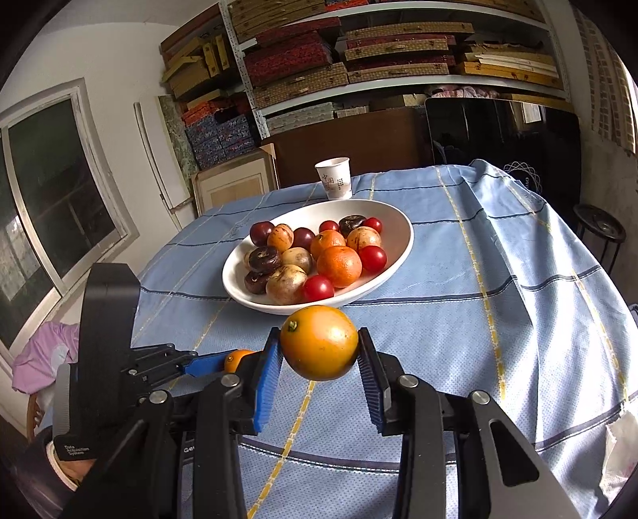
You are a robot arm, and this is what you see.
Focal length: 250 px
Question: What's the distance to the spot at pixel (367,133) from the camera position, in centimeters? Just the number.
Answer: 115.7

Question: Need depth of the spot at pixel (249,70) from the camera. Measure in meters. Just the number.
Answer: 1.021

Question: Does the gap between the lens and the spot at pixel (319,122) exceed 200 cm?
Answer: No

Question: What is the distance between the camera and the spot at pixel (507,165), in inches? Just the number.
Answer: 35.9

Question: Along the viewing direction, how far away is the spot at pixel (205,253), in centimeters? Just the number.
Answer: 48.2

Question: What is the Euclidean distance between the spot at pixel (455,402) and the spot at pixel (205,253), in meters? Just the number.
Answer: 0.511

